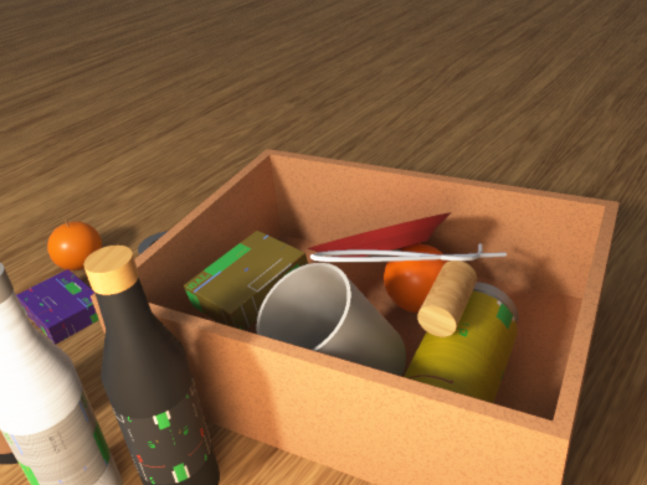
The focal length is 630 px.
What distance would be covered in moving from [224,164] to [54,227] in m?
0.27

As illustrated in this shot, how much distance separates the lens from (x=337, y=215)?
76.4 cm

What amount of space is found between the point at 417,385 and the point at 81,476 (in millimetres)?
262

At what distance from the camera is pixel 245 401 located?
537mm

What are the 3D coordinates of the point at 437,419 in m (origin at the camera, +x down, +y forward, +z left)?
(0.122, 0.437, -0.079)

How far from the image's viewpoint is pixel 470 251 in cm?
70.4

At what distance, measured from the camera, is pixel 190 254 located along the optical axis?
0.66 m

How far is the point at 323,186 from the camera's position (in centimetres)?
74.9

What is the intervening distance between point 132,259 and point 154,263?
0.21 m

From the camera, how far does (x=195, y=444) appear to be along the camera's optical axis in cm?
48.3

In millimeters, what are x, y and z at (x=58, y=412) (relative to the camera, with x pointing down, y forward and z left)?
(118, 447, 184)

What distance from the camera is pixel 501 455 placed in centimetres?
42.8

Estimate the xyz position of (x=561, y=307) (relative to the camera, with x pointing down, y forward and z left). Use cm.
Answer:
(6.8, 66.3, -25.1)

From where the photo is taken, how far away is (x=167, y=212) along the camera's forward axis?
35.61 inches

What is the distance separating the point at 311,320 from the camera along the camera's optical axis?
592 millimetres
